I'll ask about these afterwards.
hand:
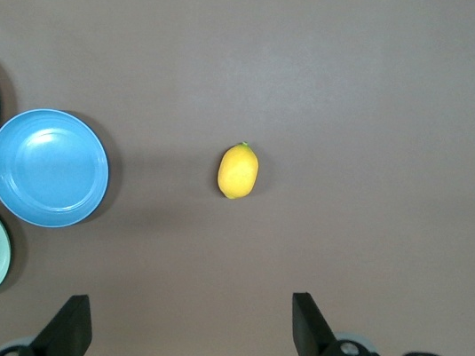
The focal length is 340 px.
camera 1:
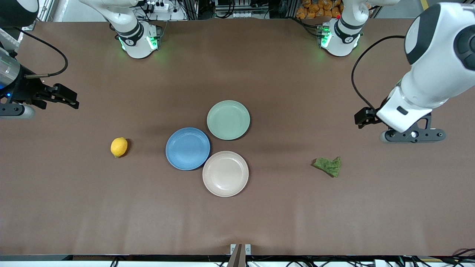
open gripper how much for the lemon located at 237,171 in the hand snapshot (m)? Approximately 0.061 meters
